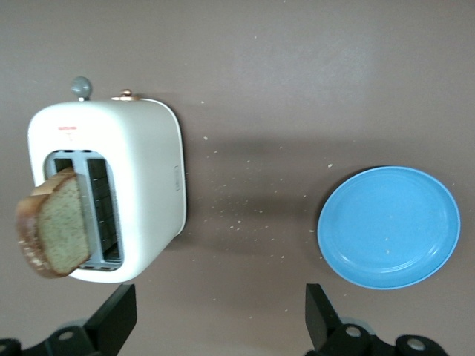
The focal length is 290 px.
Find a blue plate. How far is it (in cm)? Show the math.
Position in the image: (388, 231)
Opposite edges: (318, 227), (459, 227)
Span in the image = 459 - 318 = 141 px
Physical span ≈ 19.8 cm
Distance from the camera = focal length × physical span / span in the image = 290 × 19.8 / 141 = 40.7 cm
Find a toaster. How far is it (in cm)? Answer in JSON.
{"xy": [121, 144], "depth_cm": 30.8}
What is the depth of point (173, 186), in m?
0.419
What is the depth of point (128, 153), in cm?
31.3
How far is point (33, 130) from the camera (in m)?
0.315
